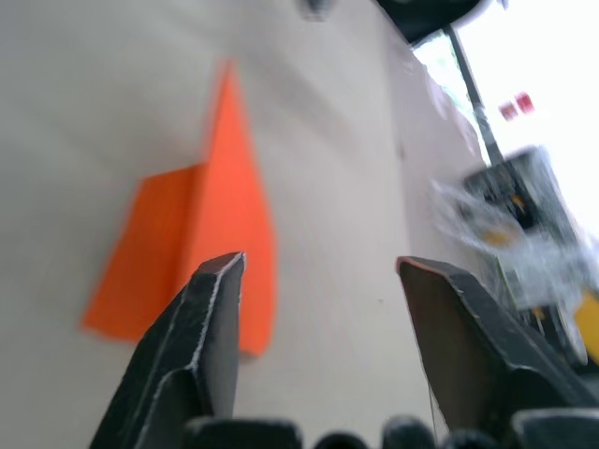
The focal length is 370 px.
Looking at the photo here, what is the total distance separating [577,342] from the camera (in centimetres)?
37.8

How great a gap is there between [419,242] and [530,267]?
15.4cm

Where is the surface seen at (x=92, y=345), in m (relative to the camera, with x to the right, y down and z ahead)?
(-0.073, 0.043, 0.127)

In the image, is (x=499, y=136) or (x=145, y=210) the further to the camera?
(x=499, y=136)

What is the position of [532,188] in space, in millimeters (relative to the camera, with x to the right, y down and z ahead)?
(303, -44, 474)

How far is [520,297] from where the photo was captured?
0.421 metres

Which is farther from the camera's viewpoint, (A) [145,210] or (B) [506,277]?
(B) [506,277]

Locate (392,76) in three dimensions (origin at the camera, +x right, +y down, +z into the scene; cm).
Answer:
(13.5, -21.3, 53.4)

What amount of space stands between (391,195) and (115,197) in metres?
0.271

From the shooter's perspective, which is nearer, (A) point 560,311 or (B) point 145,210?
(B) point 145,210

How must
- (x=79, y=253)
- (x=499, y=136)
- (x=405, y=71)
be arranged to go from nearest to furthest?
1. (x=79, y=253)
2. (x=405, y=71)
3. (x=499, y=136)

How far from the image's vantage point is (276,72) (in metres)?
0.287

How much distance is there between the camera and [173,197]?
0.566 feet

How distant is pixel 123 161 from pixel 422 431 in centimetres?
15.8

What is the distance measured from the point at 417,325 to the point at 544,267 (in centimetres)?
40.9

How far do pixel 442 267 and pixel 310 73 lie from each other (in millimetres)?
287

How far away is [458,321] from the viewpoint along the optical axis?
0.069 m

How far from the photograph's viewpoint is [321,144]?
296mm

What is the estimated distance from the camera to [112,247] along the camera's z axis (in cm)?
14.5

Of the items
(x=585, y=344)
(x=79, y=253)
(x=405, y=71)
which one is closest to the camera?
(x=79, y=253)

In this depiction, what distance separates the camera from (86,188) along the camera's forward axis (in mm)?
146

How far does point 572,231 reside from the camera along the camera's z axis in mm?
421

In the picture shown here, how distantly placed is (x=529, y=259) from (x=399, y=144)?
20.2cm
